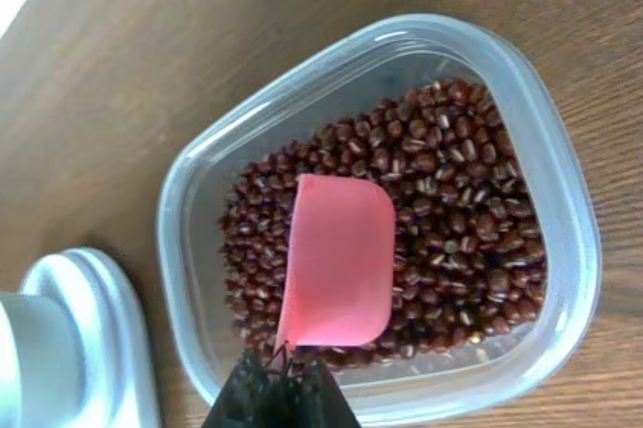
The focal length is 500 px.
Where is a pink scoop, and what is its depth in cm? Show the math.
Position in the image: (342, 235)
Opposite edges: (331, 345), (352, 179)
Span in the image = √((352 − 331)² + (345 − 179)²) = 167 px
Real span ≈ 3.8 cm
Distance from the camera = focal length × real span ÷ span in the image = 500 × 3.8 ÷ 167 = 11.4 cm
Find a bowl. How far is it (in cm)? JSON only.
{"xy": [412, 49], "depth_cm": 15.0}
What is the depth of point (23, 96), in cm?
51.9
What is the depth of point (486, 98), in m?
0.156
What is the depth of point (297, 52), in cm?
26.9
